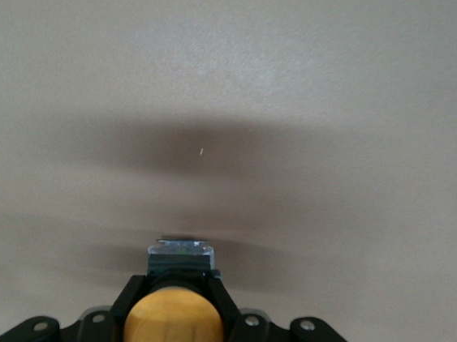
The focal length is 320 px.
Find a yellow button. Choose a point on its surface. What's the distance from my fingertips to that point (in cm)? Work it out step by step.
Where the fingertips would meet: at (178, 295), depth ≈ 16.4 cm
Yellow button: at (173, 333), depth ≈ 12.2 cm
Ahead = object depth − fingertip depth = 12.2 − 16.4 = -4.2 cm
Right of the fingertips ≈ 0.1 cm
Down from the fingertips ≈ 0.0 cm
Distance = √(ahead² + right² + down²) = √((-4.2)² + 0.1² + 0.0²) = 4.2 cm
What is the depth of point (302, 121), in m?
0.180
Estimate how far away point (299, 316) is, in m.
0.208
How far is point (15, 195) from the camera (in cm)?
20.4
